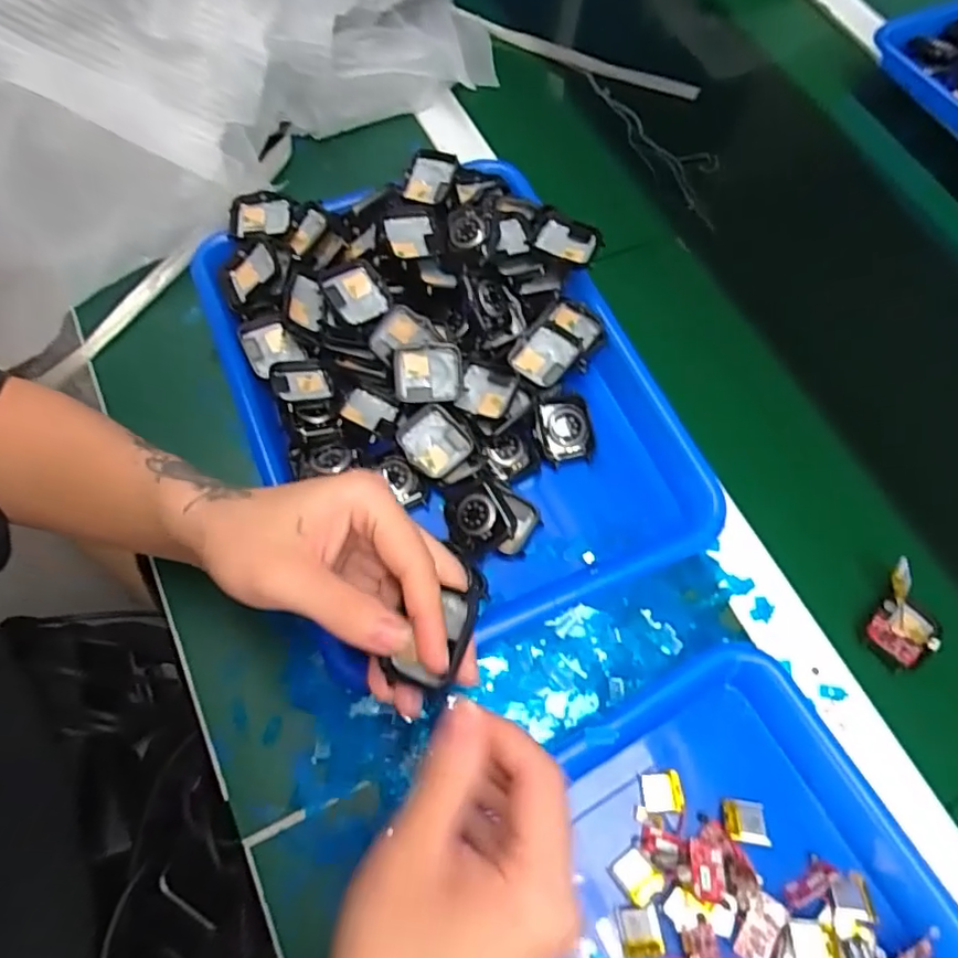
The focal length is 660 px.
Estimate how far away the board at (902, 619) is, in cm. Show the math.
Edges: (896, 561), (937, 653)
Actual size ~ 5.9 cm
Size in the image = sqrt((937 - 896)**2 + (653 - 561)**2) = 101 px
Depth = focal length * actual size / size in the image = 660 * 5.9 / 101 = 38.6 cm
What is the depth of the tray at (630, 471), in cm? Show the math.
Edges: (197, 251), (715, 535)
Actual size ~ 38.1 cm
Size in the image = sqrt((715 - 197)**2 + (535 - 251)**2) = 591 px
Depth = focal length * actual size / size in the image = 660 * 38.1 / 591 = 42.5 cm
